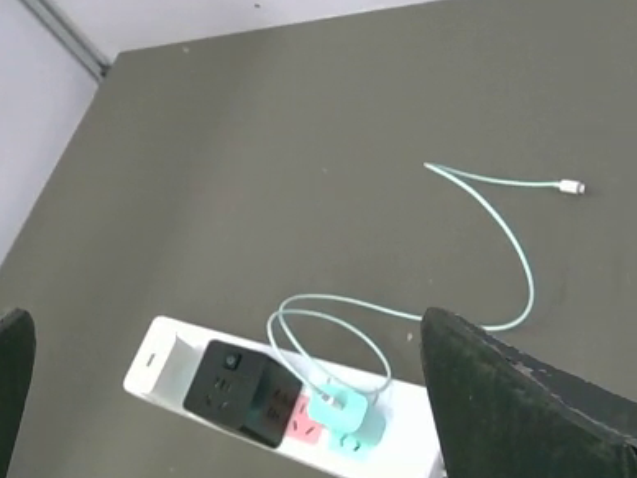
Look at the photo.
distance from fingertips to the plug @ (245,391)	33.1 cm.
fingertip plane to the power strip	7.8 cm.
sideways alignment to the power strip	11.3 cm right.
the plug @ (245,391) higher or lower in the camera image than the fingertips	Lower.
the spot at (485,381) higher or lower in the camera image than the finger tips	Lower.
